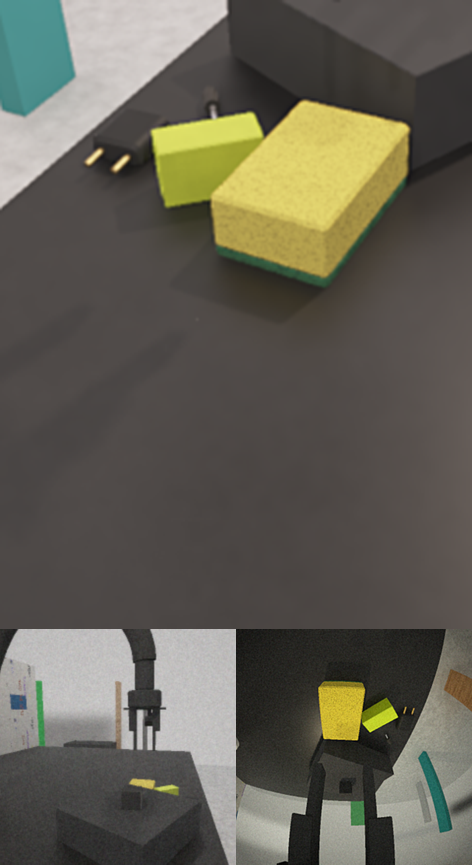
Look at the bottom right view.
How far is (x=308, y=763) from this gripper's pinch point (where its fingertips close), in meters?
0.26

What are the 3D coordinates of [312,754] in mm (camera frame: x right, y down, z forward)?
(-119, 22, 307)

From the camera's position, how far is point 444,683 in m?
0.82

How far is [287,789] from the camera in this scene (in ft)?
1.78

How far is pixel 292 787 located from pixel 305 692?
1.677ft

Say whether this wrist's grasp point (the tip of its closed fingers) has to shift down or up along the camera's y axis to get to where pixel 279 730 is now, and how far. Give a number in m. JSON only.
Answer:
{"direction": "up", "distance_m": 0.063}

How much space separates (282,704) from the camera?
18.8 cm

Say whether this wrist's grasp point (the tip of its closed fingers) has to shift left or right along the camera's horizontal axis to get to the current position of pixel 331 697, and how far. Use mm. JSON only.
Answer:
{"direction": "left", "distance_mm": 21}

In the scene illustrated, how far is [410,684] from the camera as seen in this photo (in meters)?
0.17

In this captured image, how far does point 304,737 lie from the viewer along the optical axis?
259 millimetres

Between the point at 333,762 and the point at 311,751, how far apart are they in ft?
0.34

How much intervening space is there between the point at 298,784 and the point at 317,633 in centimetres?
54.8

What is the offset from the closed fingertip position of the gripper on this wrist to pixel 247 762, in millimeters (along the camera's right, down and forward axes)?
(-482, 51, 237)

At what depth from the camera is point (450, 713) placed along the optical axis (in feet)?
3.61

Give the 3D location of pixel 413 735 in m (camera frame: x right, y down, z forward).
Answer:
(0.826, -0.158, 1.413)

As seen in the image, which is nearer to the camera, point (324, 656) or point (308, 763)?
point (324, 656)

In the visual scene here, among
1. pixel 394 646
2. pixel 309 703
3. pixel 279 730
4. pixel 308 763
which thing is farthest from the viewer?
pixel 308 763

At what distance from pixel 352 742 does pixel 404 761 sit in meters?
1.86

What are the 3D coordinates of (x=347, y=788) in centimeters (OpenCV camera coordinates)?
(-1.7, 11.0, 28.3)

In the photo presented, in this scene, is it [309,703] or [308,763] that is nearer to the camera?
[309,703]

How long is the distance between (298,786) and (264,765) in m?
0.20

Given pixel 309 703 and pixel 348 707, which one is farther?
pixel 309 703

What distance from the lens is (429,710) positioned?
1106mm

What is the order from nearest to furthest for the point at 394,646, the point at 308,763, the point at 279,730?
the point at 394,646, the point at 279,730, the point at 308,763

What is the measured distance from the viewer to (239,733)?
0.750ft

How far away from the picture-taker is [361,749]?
0.27 m

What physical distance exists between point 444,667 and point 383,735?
126.2 cm
